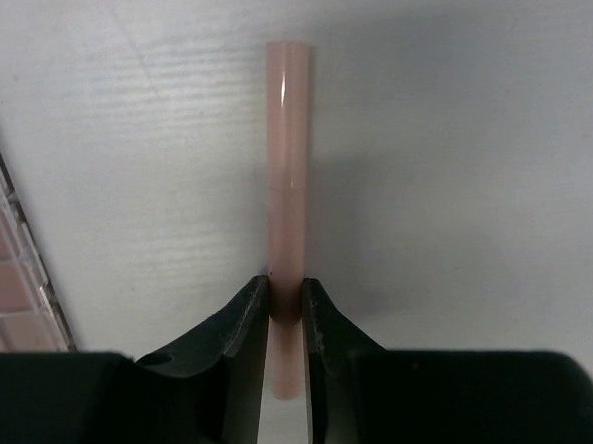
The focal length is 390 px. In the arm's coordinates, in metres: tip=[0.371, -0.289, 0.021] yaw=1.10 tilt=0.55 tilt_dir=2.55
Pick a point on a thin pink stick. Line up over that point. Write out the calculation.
Thin pink stick: at (287, 174)
Going straight down, the gripper lands at: (286, 284)
Error right in the image ≈ 0.001 m
Error up in the image ≈ 0.043 m
Image right, in the arm's axes = (cos(yaw), sin(yaw)) = (cos(1.10), sin(1.10)) = (0.454, 0.891)
Image up, in the arm's axes = (-sin(yaw), cos(yaw)) = (-0.891, 0.454)
Move = error right × image right + error up × image up = 0.001 × (0.454, 0.891) + 0.043 × (-0.891, 0.454) = (-0.038, 0.020) m
New position = tip + move = (0.371, -0.289) + (-0.038, 0.020) = (0.333, -0.269) m
Length of the move = √((-0.038)² + 0.020²) = 0.043 m
Already lined up (within 0.02 m)? 0.043 ≥ 0.02, so no
